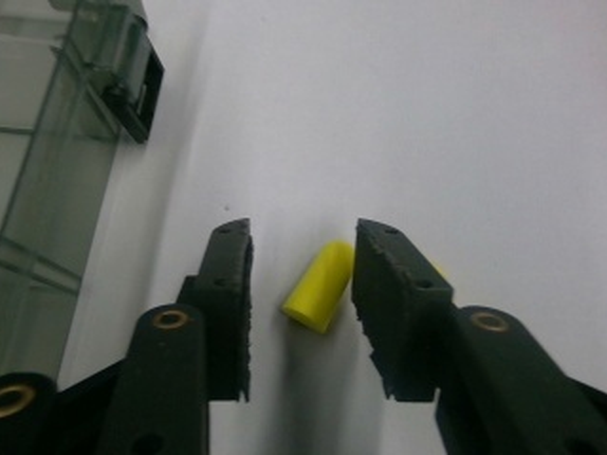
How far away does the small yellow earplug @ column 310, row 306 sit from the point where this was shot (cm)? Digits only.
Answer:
11
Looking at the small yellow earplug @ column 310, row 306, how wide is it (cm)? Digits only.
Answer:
1
